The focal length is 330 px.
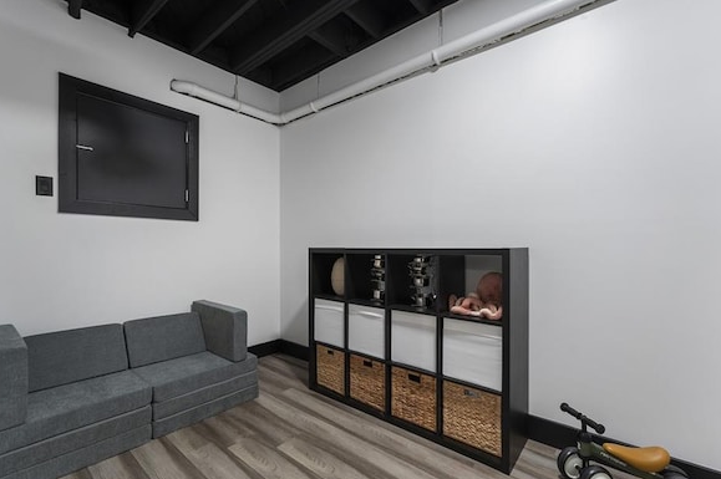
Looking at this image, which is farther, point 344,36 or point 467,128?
point 344,36

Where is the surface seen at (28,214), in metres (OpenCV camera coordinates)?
(-2.25, -0.17, 2.18)

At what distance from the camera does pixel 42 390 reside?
6.57 ft

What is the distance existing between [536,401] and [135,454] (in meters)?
2.50

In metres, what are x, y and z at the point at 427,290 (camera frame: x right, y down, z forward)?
(0.46, 0.35, 2.25)

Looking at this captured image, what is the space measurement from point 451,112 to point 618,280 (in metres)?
1.55

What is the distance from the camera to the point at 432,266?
87.8 inches

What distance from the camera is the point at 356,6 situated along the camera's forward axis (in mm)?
2629

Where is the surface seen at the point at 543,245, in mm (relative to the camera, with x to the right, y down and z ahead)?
(1167, 42, 2106)

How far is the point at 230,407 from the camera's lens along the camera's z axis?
8.05 ft

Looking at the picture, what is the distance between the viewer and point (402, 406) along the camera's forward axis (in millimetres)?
2239

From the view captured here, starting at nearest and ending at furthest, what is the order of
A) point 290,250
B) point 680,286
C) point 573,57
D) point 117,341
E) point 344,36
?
point 680,286, point 573,57, point 117,341, point 344,36, point 290,250

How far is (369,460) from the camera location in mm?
1870

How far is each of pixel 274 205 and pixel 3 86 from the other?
223cm

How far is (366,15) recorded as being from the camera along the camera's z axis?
2.70 meters

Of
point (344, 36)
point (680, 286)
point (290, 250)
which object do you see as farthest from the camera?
point (290, 250)

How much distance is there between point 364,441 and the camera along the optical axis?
2.07 m

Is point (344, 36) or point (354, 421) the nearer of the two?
point (354, 421)

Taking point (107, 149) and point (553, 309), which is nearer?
point (553, 309)

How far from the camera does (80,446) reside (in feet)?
5.79

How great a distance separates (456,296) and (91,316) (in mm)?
2724

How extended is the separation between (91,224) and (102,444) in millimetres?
1537

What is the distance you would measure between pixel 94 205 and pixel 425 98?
2686 mm
